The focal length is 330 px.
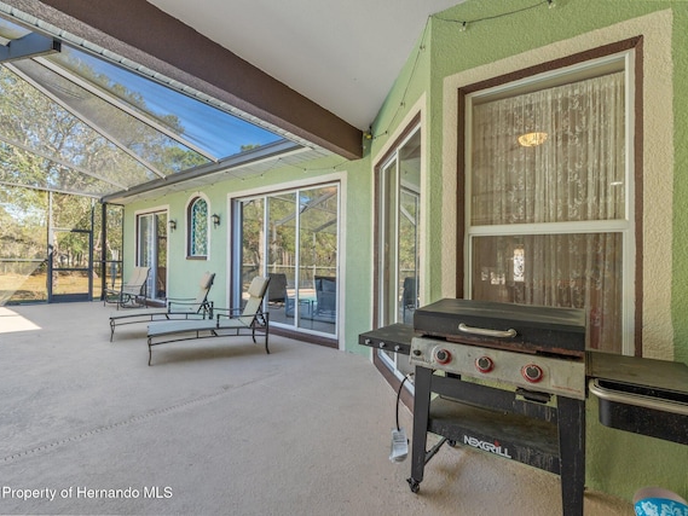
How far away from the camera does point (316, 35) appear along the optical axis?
2500 millimetres

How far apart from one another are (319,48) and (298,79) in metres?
0.50

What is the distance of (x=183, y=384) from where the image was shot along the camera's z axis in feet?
10.4

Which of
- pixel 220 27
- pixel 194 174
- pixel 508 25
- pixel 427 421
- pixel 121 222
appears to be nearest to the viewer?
pixel 427 421

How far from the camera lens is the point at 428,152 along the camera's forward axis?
7.69 ft

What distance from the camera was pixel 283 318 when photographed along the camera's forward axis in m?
5.60

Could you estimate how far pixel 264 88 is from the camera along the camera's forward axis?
9.77 ft

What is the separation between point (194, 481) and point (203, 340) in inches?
134

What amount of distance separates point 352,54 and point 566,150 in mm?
1793

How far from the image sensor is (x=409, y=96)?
9.16 ft

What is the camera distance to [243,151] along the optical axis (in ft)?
17.0

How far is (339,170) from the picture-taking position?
4683mm

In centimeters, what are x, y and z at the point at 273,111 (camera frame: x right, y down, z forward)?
(-66, -137, 307)

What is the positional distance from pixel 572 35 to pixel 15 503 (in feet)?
12.5

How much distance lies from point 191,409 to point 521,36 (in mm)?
3521

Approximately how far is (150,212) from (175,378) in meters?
6.56

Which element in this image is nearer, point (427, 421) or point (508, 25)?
point (427, 421)

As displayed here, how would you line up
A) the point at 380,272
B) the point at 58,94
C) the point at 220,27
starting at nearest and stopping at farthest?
the point at 220,27
the point at 380,272
the point at 58,94

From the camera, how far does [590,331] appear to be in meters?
1.89

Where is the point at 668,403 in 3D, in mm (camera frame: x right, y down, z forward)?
(1141, 512, 1177)

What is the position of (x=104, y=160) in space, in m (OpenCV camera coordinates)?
(-4.79, -1.95, 6.50)

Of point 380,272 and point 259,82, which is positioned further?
point 380,272

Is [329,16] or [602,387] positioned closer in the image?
[602,387]
